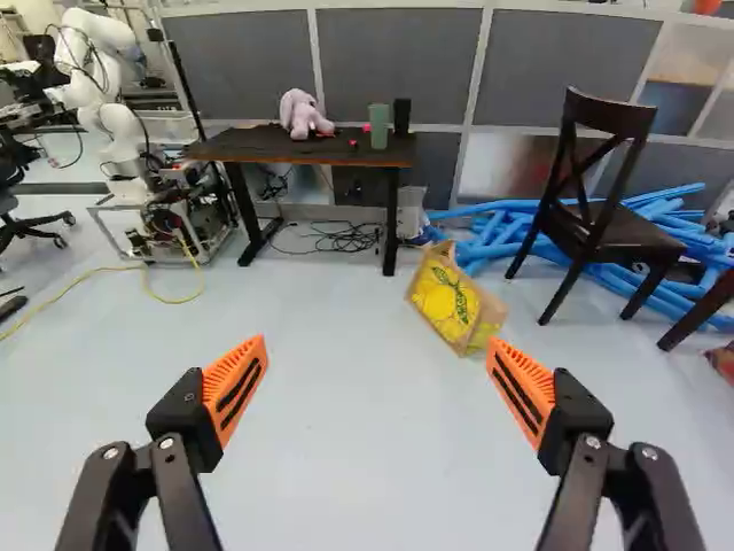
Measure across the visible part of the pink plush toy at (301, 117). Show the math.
True size ≈ 20.1 cm
Edges: (285, 130), (317, 107)
Size in the image = √((317 - 285)² + (130 - 107)²) = 39 px
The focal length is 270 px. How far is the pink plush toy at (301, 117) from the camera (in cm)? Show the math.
Depth = focal length × true size / size in the image = 270 × 20.1 / 39 = 139.2 cm
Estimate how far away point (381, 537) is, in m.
0.726
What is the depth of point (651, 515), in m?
0.081
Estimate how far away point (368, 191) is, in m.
1.874
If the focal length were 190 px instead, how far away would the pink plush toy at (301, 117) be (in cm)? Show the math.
Depth = focal length × true size / size in the image = 190 × 20.1 / 39 = 97.9 cm
